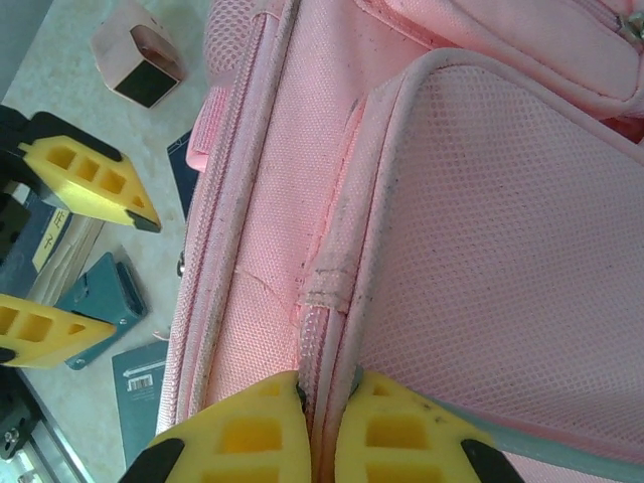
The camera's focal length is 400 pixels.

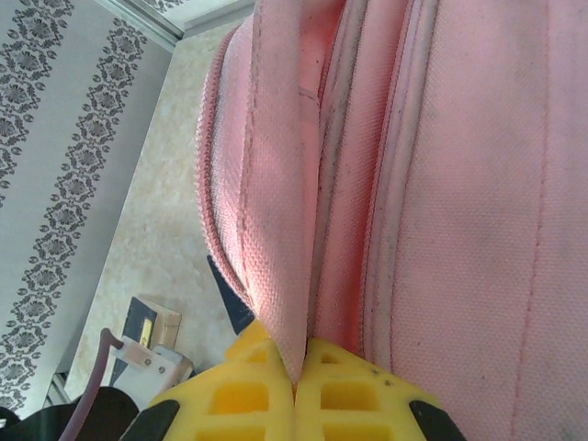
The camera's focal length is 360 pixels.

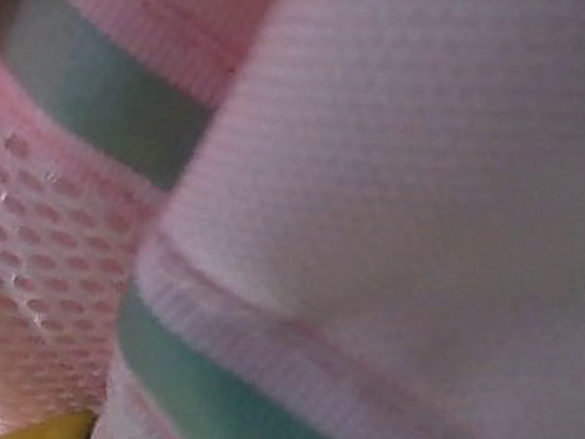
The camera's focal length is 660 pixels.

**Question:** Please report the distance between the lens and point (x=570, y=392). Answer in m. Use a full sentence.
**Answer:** From the look of it, point (x=570, y=392) is 0.060 m from the camera.

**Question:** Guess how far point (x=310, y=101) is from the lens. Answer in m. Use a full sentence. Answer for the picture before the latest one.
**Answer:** The estimated depth of point (x=310, y=101) from the camera is 0.087 m.

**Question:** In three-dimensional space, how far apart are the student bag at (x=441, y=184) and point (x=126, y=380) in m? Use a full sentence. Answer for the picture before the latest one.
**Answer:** The distance separating the student bag at (x=441, y=184) and point (x=126, y=380) is roughly 0.358 m.

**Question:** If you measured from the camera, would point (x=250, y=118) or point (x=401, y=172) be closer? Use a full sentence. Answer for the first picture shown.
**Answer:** Between point (x=250, y=118) and point (x=401, y=172), the one more in the foreground is point (x=401, y=172).

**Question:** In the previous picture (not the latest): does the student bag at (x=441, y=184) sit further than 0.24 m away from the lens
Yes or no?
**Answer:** no

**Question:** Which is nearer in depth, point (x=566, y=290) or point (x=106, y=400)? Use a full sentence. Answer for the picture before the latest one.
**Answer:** In the comparison between point (x=566, y=290) and point (x=106, y=400), the closer to the camera is point (x=566, y=290).

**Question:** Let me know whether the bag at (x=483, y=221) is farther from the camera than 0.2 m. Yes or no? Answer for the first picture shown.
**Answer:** no

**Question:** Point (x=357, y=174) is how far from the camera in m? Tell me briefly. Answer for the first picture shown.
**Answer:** Point (x=357, y=174) sits 0.086 m from the camera.

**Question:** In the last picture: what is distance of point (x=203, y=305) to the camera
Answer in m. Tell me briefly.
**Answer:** Along the camera's viewing axis, point (x=203, y=305) is 0.061 m out.

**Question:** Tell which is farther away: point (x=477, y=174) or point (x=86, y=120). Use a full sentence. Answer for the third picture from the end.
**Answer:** Comparing point (x=477, y=174) with point (x=86, y=120), the object at greater depth is point (x=86, y=120).

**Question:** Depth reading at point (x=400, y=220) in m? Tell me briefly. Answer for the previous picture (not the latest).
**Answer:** The distance from the camera to point (x=400, y=220) is 0.095 m.

